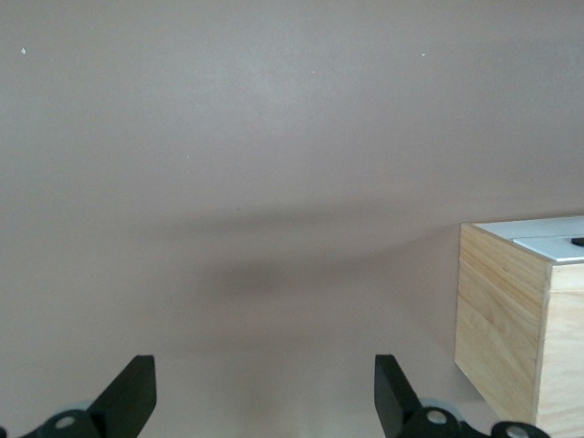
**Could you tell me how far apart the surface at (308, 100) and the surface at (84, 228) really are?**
39.7 centimeters

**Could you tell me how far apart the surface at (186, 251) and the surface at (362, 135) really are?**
32.9 centimeters

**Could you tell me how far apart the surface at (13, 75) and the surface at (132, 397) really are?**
58.1 centimeters

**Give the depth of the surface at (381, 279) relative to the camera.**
62.1 centimeters

